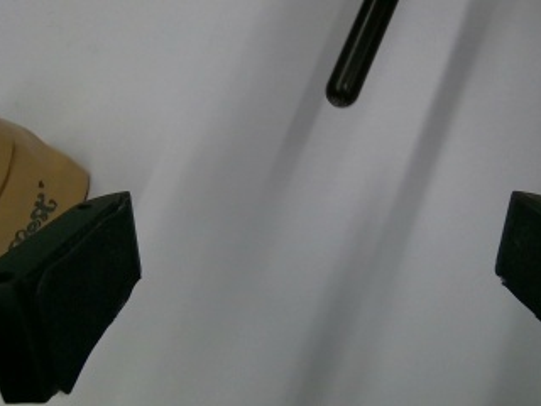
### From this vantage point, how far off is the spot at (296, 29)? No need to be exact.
23 centimetres

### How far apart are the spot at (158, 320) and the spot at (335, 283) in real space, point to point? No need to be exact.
10 centimetres

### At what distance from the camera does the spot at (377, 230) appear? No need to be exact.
19 centimetres

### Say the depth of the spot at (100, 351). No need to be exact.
20 centimetres

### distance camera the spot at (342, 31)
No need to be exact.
22 centimetres

